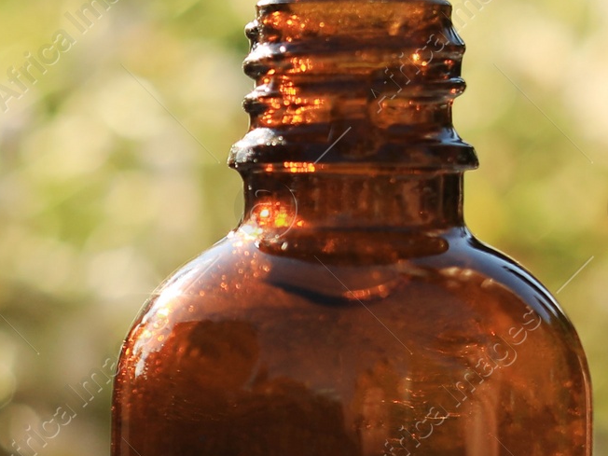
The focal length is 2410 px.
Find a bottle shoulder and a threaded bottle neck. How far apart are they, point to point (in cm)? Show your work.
Bottle shoulder: pixel (355, 287), depth: about 18.2 cm
Threaded bottle neck: pixel (352, 86), depth: about 18.8 cm
Difference in the image plane: about 1.5 cm
Depth difference = 18.8 - 18.2 = 0.6 cm
Distance = sqrt(difference in the image plane^2 + depth difference^2) = sqrt(1.5^2 + 0.6^2) = 1.6 cm
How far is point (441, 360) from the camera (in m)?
0.180
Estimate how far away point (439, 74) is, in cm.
18.7
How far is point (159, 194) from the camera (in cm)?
31.3
